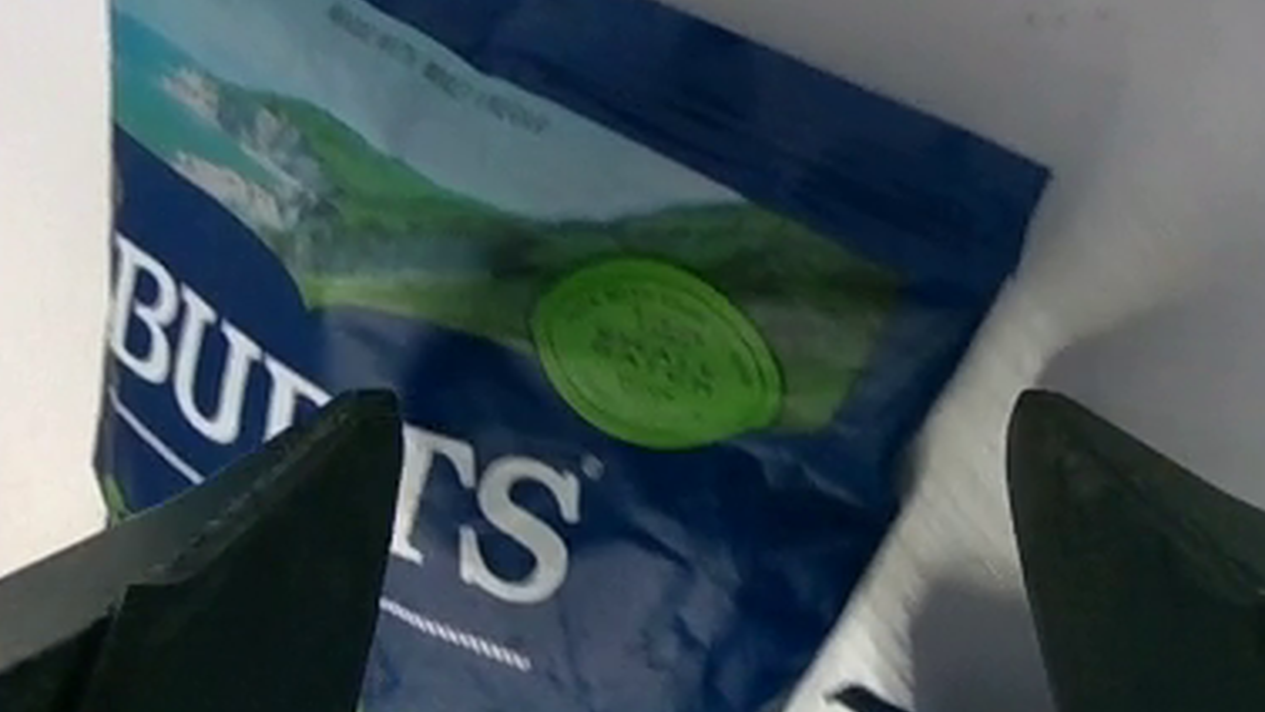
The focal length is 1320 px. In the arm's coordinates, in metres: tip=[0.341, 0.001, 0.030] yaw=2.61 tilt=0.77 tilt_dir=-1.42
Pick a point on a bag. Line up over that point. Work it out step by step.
Bag: pixel (669, 280)
Spot straight below the gripper: (698, 424)
Offset right in the picture: about -0.004 m
Offset up in the picture: about 0.016 m
Picture right, in the arm's axes = (cos(yaw), sin(yaw)) = (cos(2.61), sin(2.61)) = (-0.862, 0.507)
Picture up, in the arm's axes = (-sin(yaw), cos(yaw)) = (-0.507, -0.862)
Move = offset right * picture right + offset up * picture up = -0.004 * (-0.862, 0.507) + 0.016 * (-0.507, -0.862) = (-0.005, -0.016) m
Goal = tip + move = (0.341, 0.001) + (-0.005, -0.016) = (0.336, -0.015) m
Distance to move = sqrt((-0.005)^2 + (-0.016)^2) = 0.017 m
Lined up to begin with (within 0.02 m)? 0.017 < 0.02, so yes
